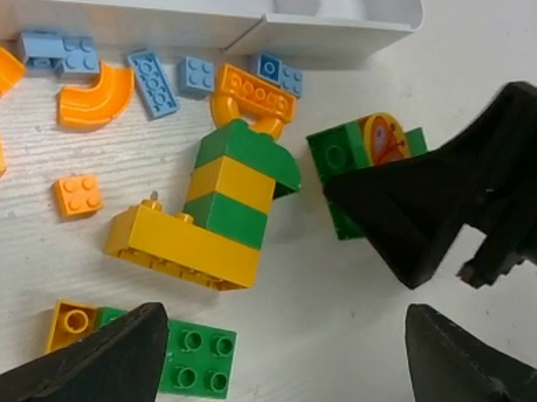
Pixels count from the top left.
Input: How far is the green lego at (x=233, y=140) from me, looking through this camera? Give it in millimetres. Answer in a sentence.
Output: The camera sees the green lego at (x=233, y=140) at a depth of 258 millimetres.
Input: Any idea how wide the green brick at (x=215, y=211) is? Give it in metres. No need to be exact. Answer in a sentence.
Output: A gripper closing on the green brick at (x=215, y=211) needs an opening of about 0.02 metres.
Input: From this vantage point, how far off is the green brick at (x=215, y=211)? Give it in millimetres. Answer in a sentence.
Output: In this image, the depth of the green brick at (x=215, y=211) is roughly 248 millimetres.
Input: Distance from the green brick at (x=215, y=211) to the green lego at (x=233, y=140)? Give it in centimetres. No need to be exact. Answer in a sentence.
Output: The green brick at (x=215, y=211) lies at a distance from the green lego at (x=233, y=140) of about 4 centimetres.
